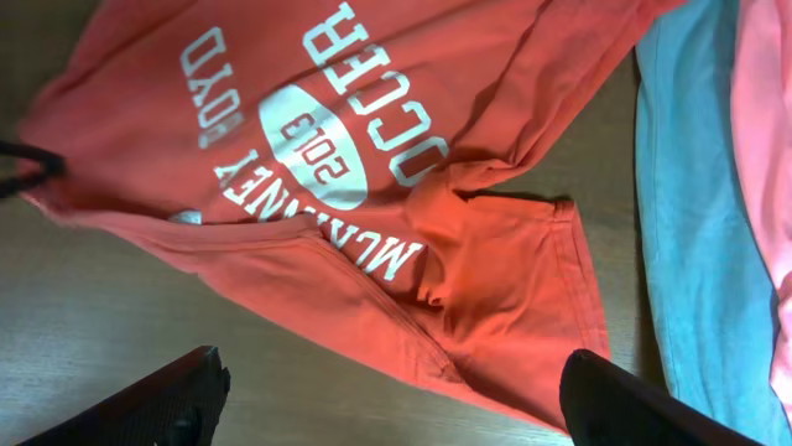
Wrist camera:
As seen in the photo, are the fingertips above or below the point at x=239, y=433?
above

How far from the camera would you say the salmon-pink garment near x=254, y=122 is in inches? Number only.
13.9

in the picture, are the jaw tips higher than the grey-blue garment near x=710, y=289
no

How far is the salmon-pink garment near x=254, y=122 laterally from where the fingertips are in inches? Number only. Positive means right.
-4.9

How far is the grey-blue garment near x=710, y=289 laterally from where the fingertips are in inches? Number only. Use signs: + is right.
9.7

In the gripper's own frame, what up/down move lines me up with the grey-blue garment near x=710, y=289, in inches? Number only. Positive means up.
-4.2

